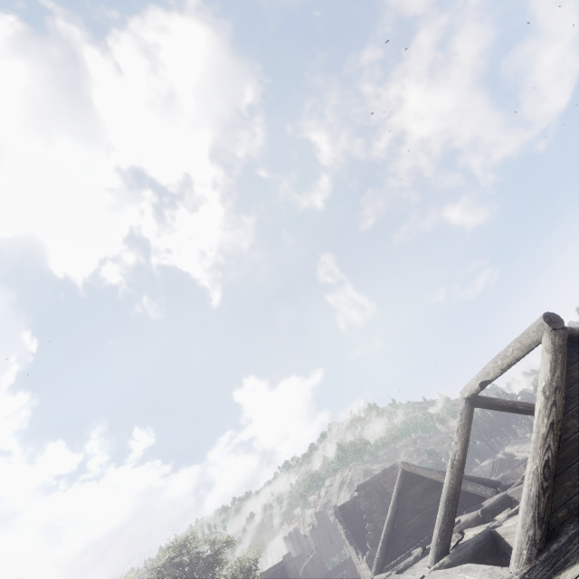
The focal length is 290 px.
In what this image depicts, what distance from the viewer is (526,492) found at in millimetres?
4852

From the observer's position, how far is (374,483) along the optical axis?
24172 mm

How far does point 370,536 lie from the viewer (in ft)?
71.2

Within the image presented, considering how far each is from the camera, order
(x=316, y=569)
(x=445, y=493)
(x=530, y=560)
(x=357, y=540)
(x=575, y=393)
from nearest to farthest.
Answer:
(x=530, y=560) → (x=575, y=393) → (x=445, y=493) → (x=357, y=540) → (x=316, y=569)

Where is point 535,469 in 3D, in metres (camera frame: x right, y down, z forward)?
(4.22, 3.10, 4.98)

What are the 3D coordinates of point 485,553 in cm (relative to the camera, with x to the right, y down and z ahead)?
(503, 678, 744)

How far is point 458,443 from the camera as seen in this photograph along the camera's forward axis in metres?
9.43

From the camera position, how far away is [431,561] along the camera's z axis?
759cm

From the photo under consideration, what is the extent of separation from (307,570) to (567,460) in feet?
321

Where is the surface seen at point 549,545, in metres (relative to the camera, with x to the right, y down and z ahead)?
(3.87, 3.82, 4.31)

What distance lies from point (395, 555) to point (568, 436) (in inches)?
551

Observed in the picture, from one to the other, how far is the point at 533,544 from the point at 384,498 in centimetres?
2350

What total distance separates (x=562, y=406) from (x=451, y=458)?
4.78 metres

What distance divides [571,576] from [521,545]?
0.60 metres

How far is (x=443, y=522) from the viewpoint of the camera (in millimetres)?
8062

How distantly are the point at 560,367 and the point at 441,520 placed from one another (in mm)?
5439

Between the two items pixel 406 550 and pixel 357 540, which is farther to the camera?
pixel 357 540

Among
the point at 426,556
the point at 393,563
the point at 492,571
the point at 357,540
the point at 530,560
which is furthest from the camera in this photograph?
the point at 357,540

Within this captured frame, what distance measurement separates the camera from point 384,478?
80.1 feet

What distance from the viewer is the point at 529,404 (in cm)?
1023

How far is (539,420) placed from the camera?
18.2 feet

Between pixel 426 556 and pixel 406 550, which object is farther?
pixel 406 550

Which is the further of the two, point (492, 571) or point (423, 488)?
point (423, 488)
